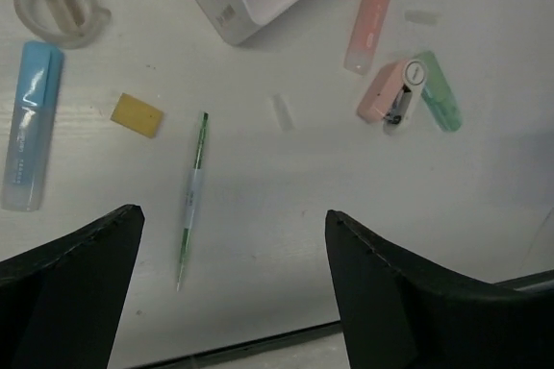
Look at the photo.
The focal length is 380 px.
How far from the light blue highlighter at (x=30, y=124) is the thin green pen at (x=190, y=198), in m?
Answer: 0.126 m
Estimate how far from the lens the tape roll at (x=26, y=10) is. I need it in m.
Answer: 0.245 m
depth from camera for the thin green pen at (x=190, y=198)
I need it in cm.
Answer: 30.5 cm
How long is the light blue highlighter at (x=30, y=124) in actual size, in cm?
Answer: 11.9 cm
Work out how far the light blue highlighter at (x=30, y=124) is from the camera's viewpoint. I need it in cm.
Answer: 25.7 cm
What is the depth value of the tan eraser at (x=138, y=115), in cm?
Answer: 27.7 cm
